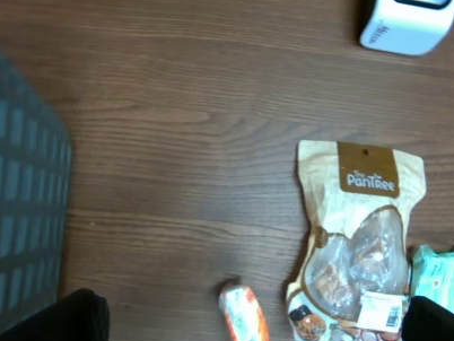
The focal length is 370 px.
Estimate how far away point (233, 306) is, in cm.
35.7
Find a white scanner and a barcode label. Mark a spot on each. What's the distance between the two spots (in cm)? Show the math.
White scanner: pixel (411, 20), depth ≈ 39.5 cm
Barcode label: pixel (381, 314), depth ≈ 38.5 cm
Gap across the image ≈ 31.6 cm
Depth gap = 39.5 - 38.5 = 1.0 cm
Total distance = √(gap across the image² + depth gap²) = √(31.6² + 1.0²) = 31.6 cm
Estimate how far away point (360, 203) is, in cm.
38.7
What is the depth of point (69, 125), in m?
0.402
